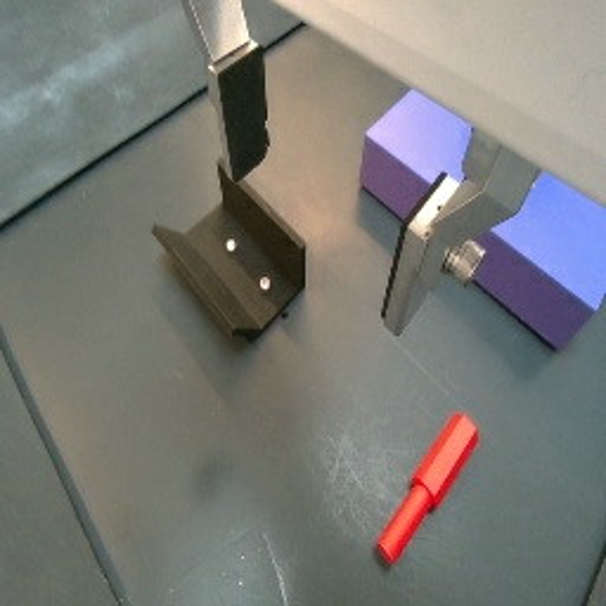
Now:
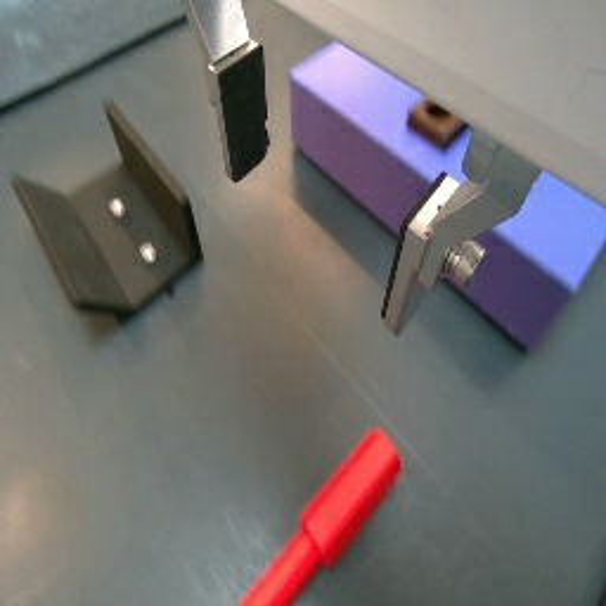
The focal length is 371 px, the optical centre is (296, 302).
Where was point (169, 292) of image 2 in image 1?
[283, 314]
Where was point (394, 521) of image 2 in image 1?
[474, 477]
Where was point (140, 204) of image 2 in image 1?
[246, 241]
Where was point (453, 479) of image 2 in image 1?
[511, 445]
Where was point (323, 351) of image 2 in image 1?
[408, 357]
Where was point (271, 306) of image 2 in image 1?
[364, 323]
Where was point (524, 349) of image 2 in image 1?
[555, 349]
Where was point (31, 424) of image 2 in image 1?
[199, 422]
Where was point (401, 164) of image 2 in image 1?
hidden
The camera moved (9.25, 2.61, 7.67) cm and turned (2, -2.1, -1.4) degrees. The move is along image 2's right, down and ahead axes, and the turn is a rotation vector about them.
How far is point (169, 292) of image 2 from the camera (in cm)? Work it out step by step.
Match in image 1: (283, 314)
Lens distortion: small
Without the rotation = (283, 314) rotated by (-2, 2.1, 1.4) degrees = (296, 327)
Parallax in x = 296 - 169 = 127 px
Pixels from centre = 296 - 296 = 0 px
Depth = (focal length * move right - pixels from centre * move ahead) / parallax = (371 * 9.25 - 0 * 7.67) / 127 = (3431.75 - 0) / 127 = 3431.75 / 127 = 27.0 cm
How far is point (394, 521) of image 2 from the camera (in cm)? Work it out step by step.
Match in image 1: (474, 477)
Lens distortion: small, but non-square pixels can throw off triangulation
Estimated depth ~ 19.8 cm
